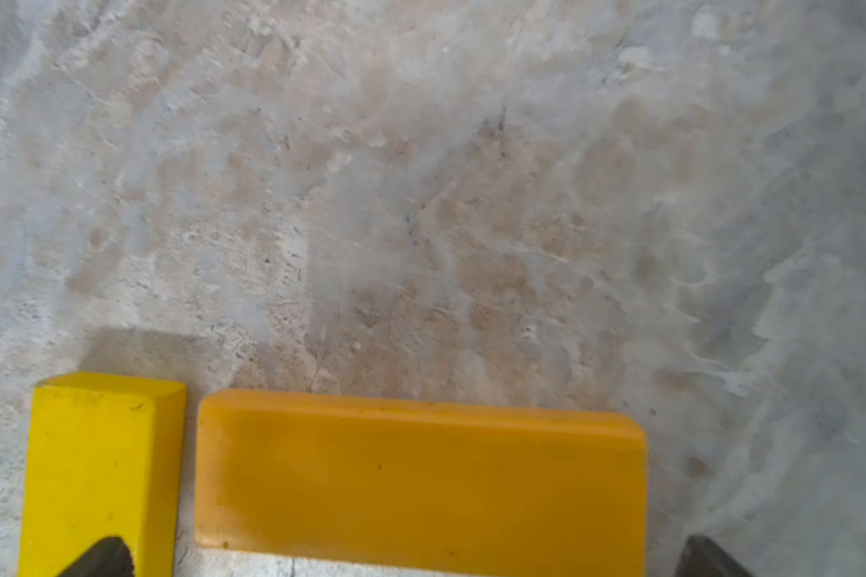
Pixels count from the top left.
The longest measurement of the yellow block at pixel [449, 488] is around 4in.
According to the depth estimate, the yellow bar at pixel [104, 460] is 5in from the camera.
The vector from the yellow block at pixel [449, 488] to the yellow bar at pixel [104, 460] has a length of 3in.
